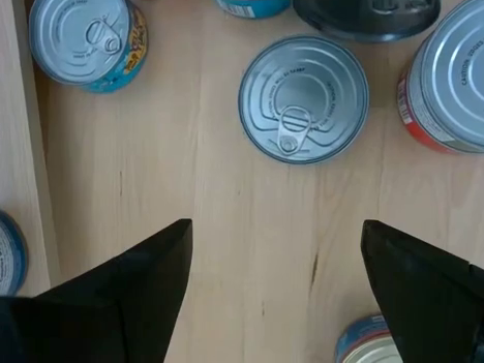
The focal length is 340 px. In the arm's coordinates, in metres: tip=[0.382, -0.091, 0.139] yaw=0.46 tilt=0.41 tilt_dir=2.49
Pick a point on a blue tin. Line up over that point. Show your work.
Blue tin: at (245, 6)
Going straight down, the gripper lands at: (294, 208)
Error right in the image ≈ -0.032 m
Error up in the image ≈ 0.145 m
Image right, in the arm's axes = (cos(yaw), sin(yaw)) = (cos(0.46), sin(0.46)) = (0.896, 0.444)
Image up, in the arm's axes = (-sin(yaw), cos(yaw)) = (-0.444, 0.896)
Move = error right · image right + error up · image up = -0.032 · (0.896, 0.444) + 0.145 · (-0.444, 0.896) = (-0.093, 0.116) m
Goal = tip + move = (0.382, -0.091) + (-0.093, 0.116) = (0.289, 0.025) m
Distance to move = √((-0.093)² + 0.116²) = 0.149 m
Lined up already (within 0.02 m)? 0.149 ≥ 0.02, so no
